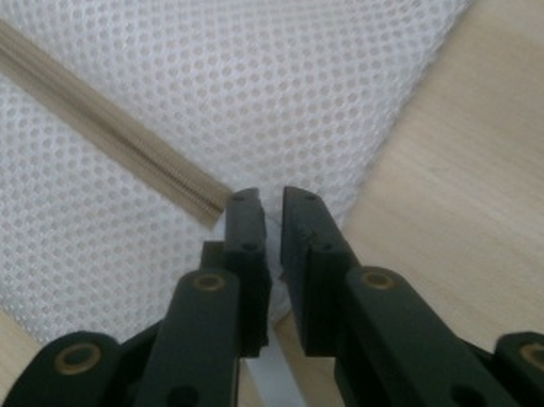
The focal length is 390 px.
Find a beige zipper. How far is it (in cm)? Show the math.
Pixel: (130, 144)
Edge pixels: (47, 105), (70, 74)
Apparent size = √((70 − 47)² + (105 − 74)²) = 39 px
True size ≈ 1.1 cm
Depth = focal length × true size ÷ apparent size = 390 × 1.1 ÷ 39 = 11.0 cm
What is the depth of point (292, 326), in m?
0.102
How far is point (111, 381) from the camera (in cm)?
5.1
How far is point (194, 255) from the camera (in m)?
0.098
